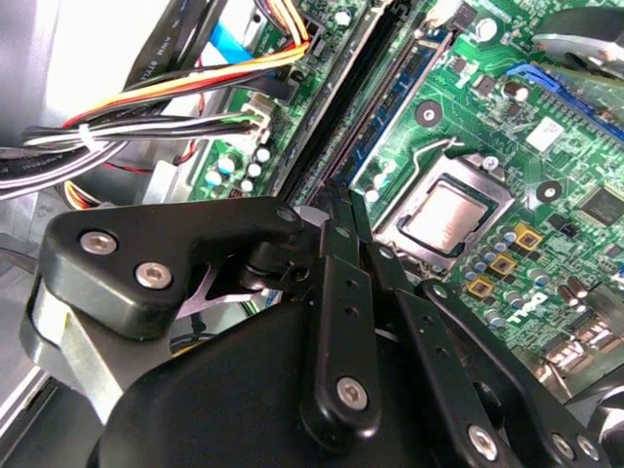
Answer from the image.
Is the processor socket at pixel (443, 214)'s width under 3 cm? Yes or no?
no
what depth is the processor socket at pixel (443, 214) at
~19.4 cm
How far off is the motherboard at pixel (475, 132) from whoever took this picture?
~17.7 cm
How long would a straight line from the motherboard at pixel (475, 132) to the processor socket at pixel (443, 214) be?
~4.2 cm
